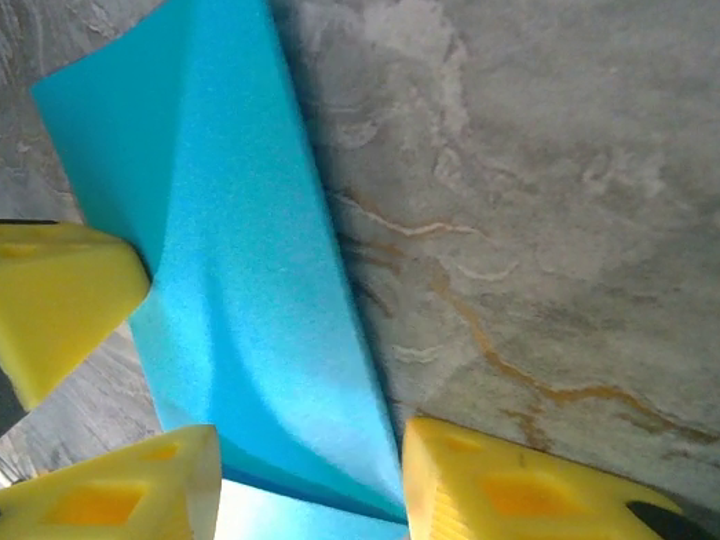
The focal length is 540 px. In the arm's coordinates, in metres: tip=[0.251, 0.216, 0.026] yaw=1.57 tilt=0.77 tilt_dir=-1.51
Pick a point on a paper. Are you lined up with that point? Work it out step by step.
Paper: at (176, 131)
Going straight down, the gripper lands at: (350, 413)
Gap right in the picture: about -0.044 m
Gap up in the picture: about 0.045 m
Picture right, in the arm's axes = (cos(yaw), sin(yaw)) = (cos(1.57), sin(1.57)) = (0.001, 1.000)
Picture up, in the arm's axes = (-sin(yaw), cos(yaw)) = (-1.000, 0.001)
Move = gap right * picture right + gap up * picture up = -0.044 * (0.001, 1.000) + 0.045 * (-1.000, 0.001) = (-0.045, -0.044) m
New position = tip + move = (0.251, 0.216) + (-0.045, -0.044) = (0.206, 0.172) m
Length of the move = sqrt((-0.045)^2 + (-0.044)^2) = 0.063 m
Lined up (within 0.02 m)? 0.063 >= 0.02, so no
